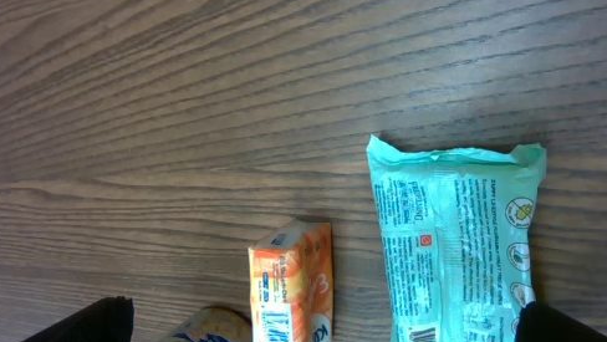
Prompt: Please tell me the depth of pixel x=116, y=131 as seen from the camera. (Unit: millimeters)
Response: ~287 mm

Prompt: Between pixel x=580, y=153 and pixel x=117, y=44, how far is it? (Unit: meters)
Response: ~0.278 m

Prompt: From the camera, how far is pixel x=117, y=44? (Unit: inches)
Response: ~10.8 in

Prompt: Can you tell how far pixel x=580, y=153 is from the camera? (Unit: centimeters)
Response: ~17.3 cm

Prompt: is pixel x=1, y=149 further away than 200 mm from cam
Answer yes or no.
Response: Yes

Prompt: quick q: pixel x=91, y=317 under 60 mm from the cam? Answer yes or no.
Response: No

